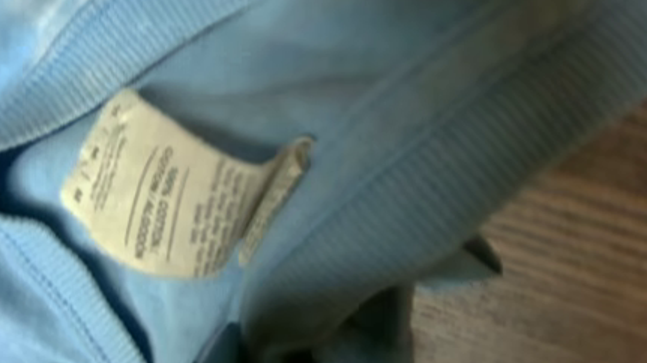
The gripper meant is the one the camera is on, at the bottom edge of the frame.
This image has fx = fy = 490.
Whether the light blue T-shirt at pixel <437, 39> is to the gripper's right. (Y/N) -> Y
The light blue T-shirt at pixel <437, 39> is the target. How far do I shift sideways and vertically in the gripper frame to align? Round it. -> 4 centimetres right / 5 centimetres up
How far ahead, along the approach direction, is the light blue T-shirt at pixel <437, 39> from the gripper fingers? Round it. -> around 3 centimetres
